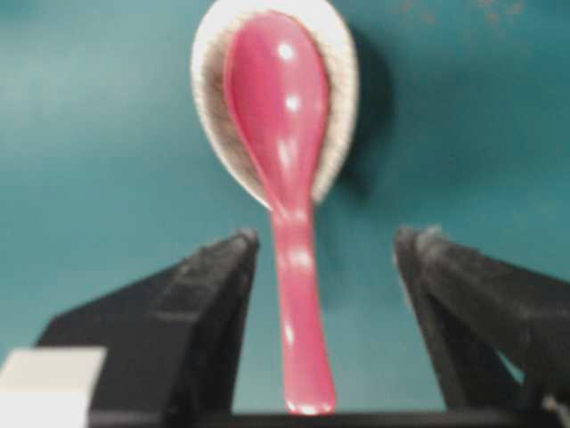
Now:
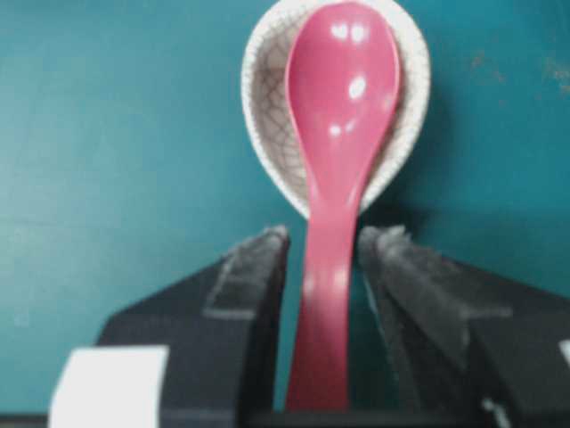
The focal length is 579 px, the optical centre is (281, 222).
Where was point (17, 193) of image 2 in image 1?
[51, 217]
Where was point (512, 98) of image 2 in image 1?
[446, 42]
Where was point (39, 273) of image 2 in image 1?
[88, 278]
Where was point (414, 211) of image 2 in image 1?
[368, 172]
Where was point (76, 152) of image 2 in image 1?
[84, 172]
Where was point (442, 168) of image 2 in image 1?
[388, 127]
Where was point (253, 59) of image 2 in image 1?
[203, 80]
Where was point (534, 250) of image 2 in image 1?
[472, 187]
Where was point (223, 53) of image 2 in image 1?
[180, 50]
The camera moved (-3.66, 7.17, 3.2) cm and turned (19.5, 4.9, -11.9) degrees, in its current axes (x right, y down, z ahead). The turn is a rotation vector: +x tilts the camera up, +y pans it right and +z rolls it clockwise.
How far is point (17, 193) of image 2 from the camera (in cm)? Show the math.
Match in image 1: (51, 217)
Lens distortion: small
Without the rotation = (51, 217) rotated by (-19.5, -4.9, 11.9) degrees = (-35, 365)
Disparity in y = 365 - 193 = 172 px
Pixels from centre = 365 - 222 = 143 px
Depth = (focal length * move down - pixels from centre * move ahead) / disparity = (579 * 7.17 - 143 * 3.2) / 172 = (4151.43 - 457.6) / 172 = 3693.83 / 172 = 21.5 cm
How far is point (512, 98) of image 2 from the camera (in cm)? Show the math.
Match in image 1: (446, 42)
Lens distortion: small
Without the rotation = (446, 42) rotated by (-19.5, -4.9, 11.9) degrees = (400, 275)
Disparity in y = 275 - 98 = 177 px
Pixels from centre = 275 - 222 = 53 px
Depth = (focal length * move down - pixels from centre * move ahead) / disparity = (579 * 7.17 - 53 * 3.2) / 177 = (4151.43 - 169.6) / 177 = 3981.83 / 177 = 22.5 cm
